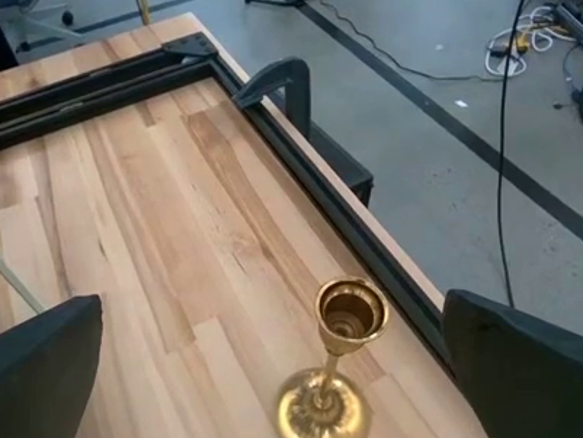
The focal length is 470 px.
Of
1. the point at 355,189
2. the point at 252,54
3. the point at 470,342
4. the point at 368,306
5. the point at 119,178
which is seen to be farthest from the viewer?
the point at 252,54

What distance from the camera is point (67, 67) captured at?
639mm

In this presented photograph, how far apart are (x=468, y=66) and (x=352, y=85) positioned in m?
0.513

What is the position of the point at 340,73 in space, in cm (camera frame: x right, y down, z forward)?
(21.1, -64.5, 214.1)

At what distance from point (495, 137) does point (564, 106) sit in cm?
33.7

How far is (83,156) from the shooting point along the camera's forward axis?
1.700ft

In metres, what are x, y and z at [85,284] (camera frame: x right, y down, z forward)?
(-0.187, 0.059, 0.405)

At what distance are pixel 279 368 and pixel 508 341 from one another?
288mm

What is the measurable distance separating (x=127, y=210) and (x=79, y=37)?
84.62 inches

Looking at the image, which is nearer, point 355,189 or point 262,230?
point 262,230

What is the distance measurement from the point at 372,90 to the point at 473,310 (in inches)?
80.50

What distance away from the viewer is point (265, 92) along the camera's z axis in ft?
1.792

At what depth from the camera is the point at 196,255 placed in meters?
0.428

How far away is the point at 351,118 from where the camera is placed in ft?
6.339

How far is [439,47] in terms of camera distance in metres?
2.251

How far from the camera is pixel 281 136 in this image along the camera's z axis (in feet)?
1.695

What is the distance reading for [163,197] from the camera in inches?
18.76

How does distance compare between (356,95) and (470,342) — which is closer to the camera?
(470,342)

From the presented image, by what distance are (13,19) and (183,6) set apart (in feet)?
2.957

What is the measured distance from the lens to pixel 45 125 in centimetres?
54.1

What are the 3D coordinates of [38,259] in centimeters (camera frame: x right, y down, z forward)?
(-24.3, 3.9, 42.3)

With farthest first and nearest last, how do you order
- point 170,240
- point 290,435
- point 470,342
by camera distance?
point 170,240, point 290,435, point 470,342

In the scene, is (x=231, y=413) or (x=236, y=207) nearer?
(x=231, y=413)
